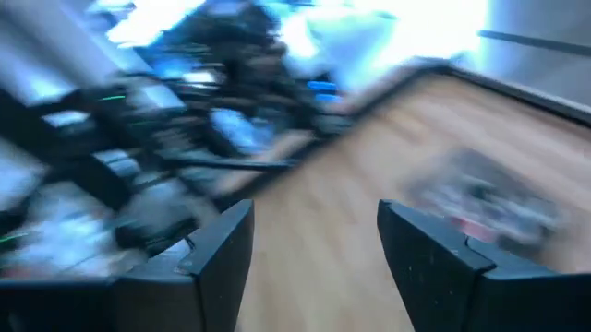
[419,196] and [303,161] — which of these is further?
[303,161]

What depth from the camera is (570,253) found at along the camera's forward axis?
392mm

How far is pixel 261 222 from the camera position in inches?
29.16

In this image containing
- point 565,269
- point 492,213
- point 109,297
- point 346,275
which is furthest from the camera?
point 346,275

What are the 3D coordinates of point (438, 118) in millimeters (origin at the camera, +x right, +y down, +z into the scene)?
(319, -104, 667)

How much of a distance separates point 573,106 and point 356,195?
0.408 m

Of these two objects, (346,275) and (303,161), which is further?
(303,161)

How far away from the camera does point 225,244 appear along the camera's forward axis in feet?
0.245

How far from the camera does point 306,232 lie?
648 millimetres

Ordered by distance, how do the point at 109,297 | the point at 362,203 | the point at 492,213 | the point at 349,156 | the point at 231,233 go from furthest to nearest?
1. the point at 349,156
2. the point at 362,203
3. the point at 492,213
4. the point at 231,233
5. the point at 109,297

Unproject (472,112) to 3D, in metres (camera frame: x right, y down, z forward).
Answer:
(0.375, -0.112, 0.630)

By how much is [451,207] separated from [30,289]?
22.58 inches

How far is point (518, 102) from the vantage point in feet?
1.919

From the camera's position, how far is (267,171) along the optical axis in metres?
0.842

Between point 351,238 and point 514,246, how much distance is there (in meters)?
0.259

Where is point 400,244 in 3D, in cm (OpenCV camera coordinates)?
(3.1, 2.4, 8.9)

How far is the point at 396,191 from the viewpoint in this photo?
59.8 centimetres

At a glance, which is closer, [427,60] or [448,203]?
[448,203]

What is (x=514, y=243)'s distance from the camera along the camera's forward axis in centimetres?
43.2

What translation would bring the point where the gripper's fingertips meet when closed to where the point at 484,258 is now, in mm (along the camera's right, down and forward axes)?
(29, 1, -46)

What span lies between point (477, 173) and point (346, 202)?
0.251 m

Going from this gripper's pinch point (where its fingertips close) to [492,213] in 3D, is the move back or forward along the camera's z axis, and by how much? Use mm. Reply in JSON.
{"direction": "forward", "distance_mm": 366}

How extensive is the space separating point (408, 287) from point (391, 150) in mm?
624

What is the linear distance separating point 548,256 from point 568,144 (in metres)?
0.206

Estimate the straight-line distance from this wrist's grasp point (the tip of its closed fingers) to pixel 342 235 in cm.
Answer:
50.9

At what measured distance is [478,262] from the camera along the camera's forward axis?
62 mm

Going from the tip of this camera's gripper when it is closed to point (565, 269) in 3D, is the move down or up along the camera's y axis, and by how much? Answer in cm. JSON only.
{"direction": "down", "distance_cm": 11.7}
